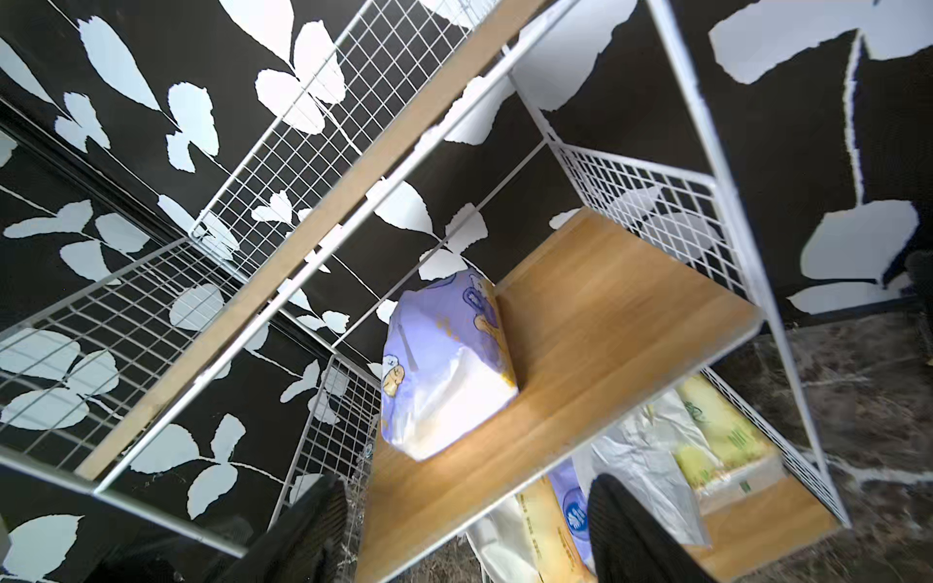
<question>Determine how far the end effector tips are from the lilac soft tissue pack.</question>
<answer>0.112 metres</answer>
